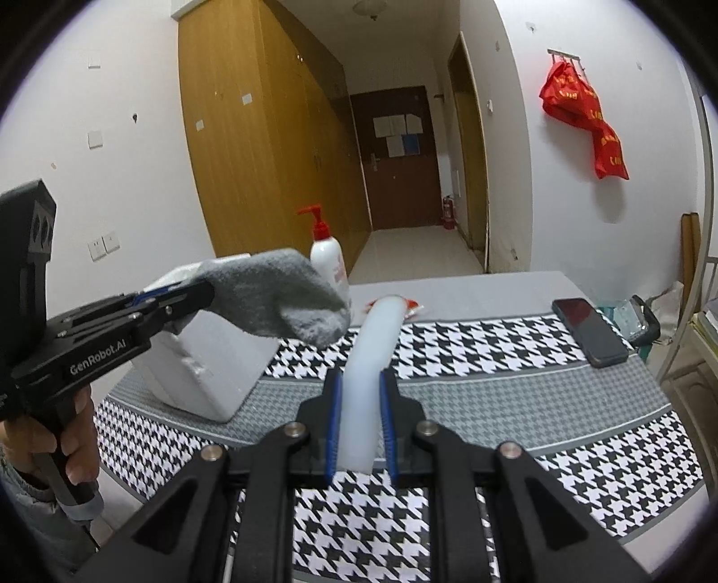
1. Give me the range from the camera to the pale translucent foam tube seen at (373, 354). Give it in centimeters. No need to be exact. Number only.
13
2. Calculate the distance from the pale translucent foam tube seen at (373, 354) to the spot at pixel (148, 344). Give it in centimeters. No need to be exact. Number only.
12
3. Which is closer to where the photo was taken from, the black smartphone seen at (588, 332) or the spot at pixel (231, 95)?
black smartphone seen at (588, 332)
